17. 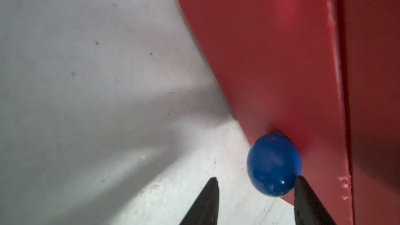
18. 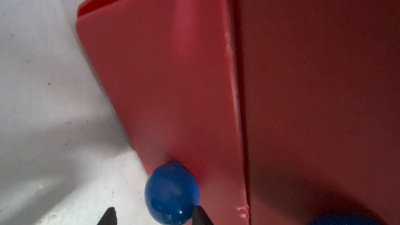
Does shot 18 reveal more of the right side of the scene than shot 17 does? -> Yes.
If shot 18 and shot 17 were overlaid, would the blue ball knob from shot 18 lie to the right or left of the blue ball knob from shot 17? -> Left.
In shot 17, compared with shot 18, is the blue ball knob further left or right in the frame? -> Right.
